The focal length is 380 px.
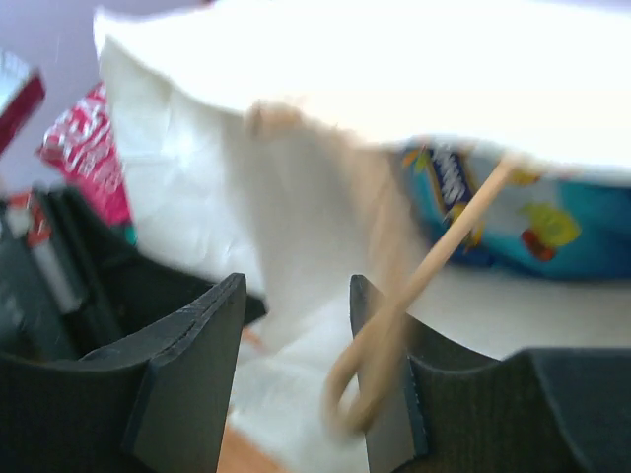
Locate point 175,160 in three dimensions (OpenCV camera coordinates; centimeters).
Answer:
(-6.6, -3.6, 18.4)

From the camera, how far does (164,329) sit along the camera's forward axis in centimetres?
9.1

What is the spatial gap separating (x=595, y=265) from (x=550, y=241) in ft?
0.114

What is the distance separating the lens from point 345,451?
0.264 metres

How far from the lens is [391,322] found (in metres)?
0.095

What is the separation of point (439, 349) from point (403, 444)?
0.77 inches

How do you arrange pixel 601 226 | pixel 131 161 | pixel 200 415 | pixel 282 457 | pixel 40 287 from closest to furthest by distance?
pixel 200 415 < pixel 40 287 < pixel 131 161 < pixel 282 457 < pixel 601 226

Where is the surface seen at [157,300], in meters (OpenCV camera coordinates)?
(-0.077, 0.032, 0.189)

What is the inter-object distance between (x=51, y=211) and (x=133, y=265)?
4.2 cm

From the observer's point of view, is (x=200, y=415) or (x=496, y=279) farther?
(x=496, y=279)

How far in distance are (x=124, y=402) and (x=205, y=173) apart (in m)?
0.153

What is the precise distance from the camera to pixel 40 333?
14.4cm

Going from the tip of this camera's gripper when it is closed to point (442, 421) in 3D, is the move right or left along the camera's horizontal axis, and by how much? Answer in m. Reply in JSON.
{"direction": "right", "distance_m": 0.025}

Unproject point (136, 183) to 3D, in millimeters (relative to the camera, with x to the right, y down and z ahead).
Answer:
(-82, -24, 179)

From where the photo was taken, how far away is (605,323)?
287 mm

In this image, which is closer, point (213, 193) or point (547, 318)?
point (213, 193)

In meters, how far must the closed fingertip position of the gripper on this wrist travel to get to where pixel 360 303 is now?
0.034

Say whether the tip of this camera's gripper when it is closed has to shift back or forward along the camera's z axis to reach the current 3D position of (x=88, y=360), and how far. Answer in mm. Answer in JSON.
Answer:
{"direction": "back", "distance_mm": 78}

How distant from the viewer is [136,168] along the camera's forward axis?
177 mm

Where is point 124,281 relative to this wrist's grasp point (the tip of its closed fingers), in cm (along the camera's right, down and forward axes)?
(-8.2, 0.3, 3.0)

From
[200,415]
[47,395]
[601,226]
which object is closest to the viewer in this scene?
[47,395]

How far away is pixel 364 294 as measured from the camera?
120 millimetres

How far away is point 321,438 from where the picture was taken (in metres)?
0.272

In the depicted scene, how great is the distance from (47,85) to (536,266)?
0.596 m

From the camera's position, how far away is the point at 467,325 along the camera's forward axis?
0.305 m
